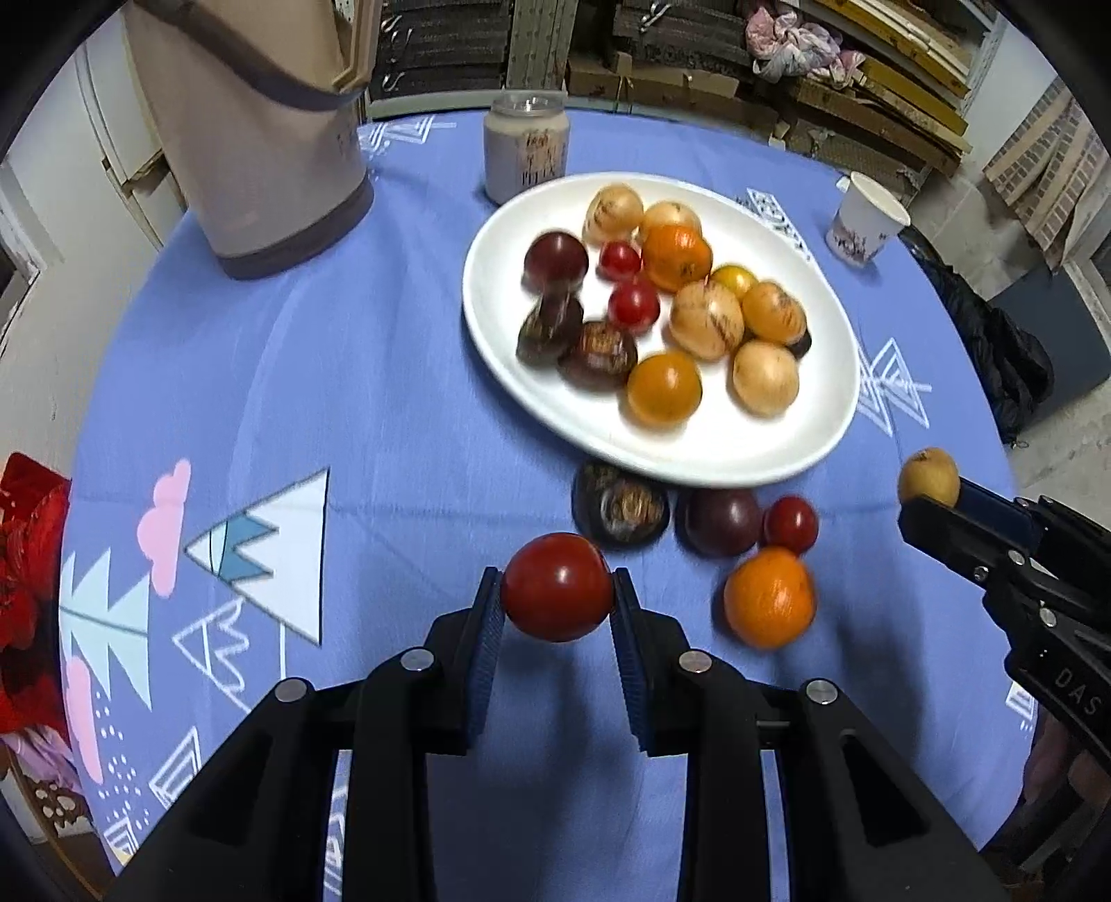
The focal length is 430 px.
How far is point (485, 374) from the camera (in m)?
0.235
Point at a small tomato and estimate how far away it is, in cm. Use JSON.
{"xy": [792, 521], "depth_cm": 19.4}
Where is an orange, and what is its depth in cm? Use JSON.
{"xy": [769, 596], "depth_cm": 16.7}
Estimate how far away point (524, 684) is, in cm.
18.1
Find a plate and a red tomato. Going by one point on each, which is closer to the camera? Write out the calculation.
Plate: pixel (825, 388), depth ≈ 23.3 cm
Red tomato: pixel (557, 587), depth ≈ 10.4 cm
Depths: 10.4 < 23.3
Closer: red tomato
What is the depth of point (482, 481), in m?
0.214
